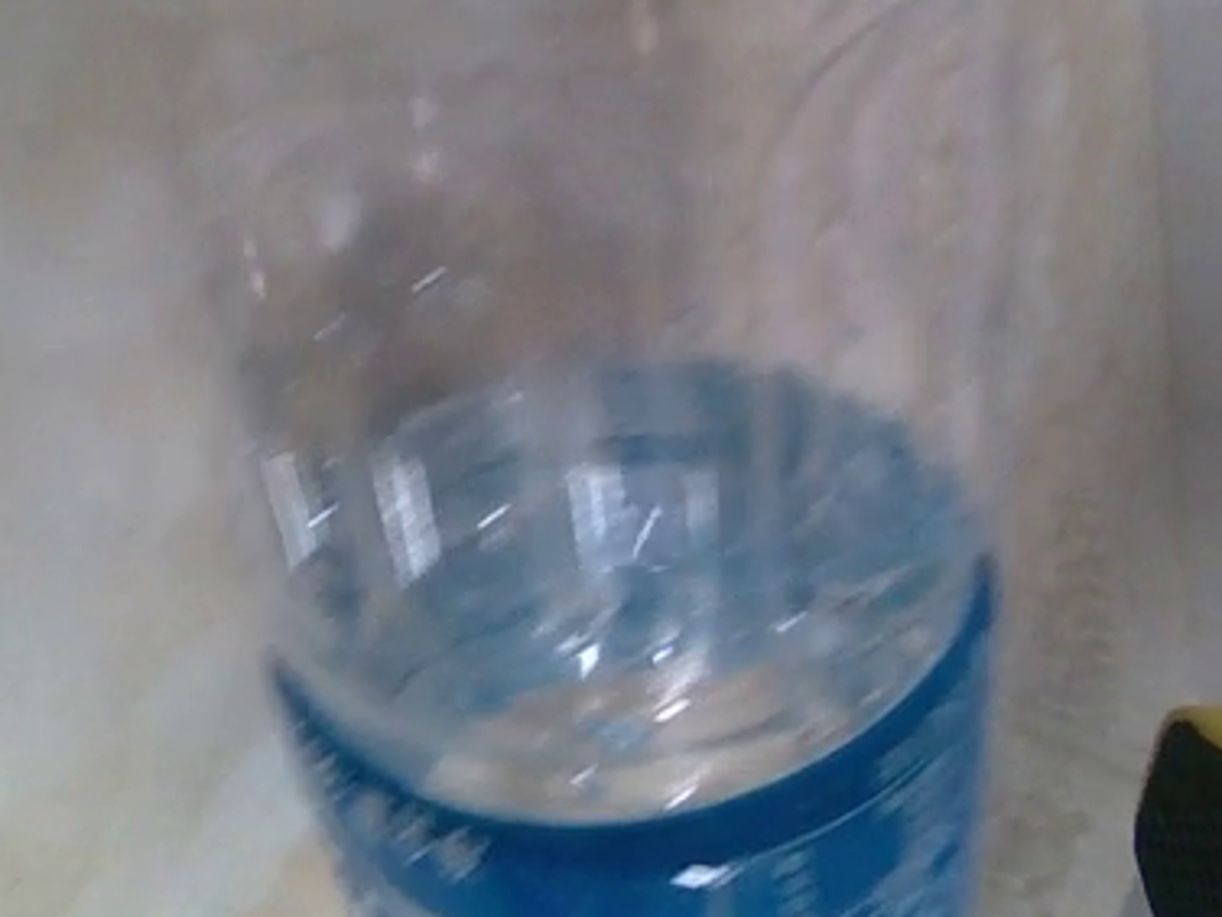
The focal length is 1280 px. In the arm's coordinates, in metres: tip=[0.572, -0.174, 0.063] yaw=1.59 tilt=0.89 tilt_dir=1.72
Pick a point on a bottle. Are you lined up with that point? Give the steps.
Bottle: at (648, 834)
Where the gripper would land if lowered vertically: (505, 757)
Gap right in the image: about 0.003 m
Gap up in the image: about -0.003 m
Image right, in the arm's axes = (cos(yaw), sin(yaw)) = (cos(1.59), sin(1.59)) = (-0.019, 1.000)
Image up, in the arm's axes = (-sin(yaw), cos(yaw)) = (-1.000, -0.019)
Move = gap right * image right + gap up * image up = 0.003 * (-0.019, 1.000) + (-0.003) * (-1.000, -0.019) = (0.003, 0.003) m
New position = tip + move = (0.572, -0.174) + (0.003, 0.003) = (0.575, -0.171) m
Distance to move = sqrt(0.003^2 + 0.003^2) = 0.004 m
Lined up (within 0.02 m)? 0.004 < 0.02, so yes
